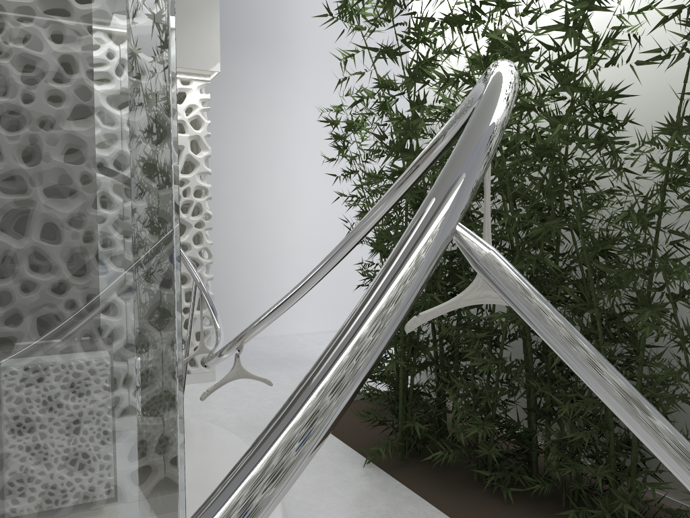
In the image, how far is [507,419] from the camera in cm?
382

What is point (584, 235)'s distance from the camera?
356 centimetres

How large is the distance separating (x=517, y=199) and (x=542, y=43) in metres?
0.98

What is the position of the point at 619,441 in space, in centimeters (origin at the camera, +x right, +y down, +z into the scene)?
(148, 98, 322)

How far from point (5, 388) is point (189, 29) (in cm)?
501

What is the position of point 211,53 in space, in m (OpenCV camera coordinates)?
(-1.28, -1.97, 5.74)

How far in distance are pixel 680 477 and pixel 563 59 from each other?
2.77 metres

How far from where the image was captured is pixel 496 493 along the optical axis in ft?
12.1

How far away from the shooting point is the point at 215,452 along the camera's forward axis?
387 centimetres

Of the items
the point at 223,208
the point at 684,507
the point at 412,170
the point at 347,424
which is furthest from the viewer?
the point at 223,208

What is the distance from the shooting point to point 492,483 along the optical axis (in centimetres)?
358

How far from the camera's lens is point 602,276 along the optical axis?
3292 mm

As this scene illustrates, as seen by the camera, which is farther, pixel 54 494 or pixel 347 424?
pixel 347 424

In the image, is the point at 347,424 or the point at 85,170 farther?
the point at 347,424

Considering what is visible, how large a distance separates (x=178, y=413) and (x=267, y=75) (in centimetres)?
792

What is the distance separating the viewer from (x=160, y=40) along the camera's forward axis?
4.75ft

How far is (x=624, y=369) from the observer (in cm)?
317

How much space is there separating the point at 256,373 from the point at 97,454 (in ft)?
17.2

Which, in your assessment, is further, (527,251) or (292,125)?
(292,125)

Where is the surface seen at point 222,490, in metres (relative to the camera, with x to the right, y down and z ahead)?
(-0.12, 0.23, 0.59)

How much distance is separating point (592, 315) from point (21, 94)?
118 inches

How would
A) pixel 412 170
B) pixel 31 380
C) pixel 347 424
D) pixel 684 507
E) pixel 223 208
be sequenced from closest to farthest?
1. pixel 31 380
2. pixel 412 170
3. pixel 684 507
4. pixel 347 424
5. pixel 223 208

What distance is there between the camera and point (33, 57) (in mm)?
1328
